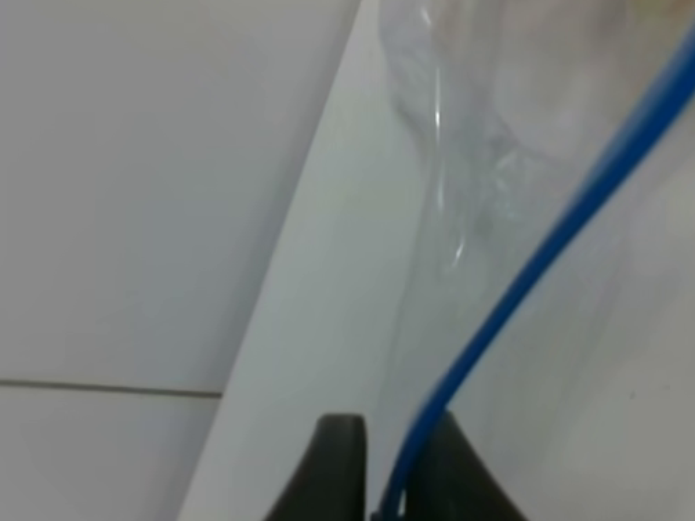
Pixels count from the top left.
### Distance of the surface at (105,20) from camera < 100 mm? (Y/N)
N.

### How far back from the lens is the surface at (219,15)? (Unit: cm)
31.6 cm.

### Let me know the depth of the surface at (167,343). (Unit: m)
0.320 m.

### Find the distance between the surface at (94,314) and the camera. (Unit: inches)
12.2 in.

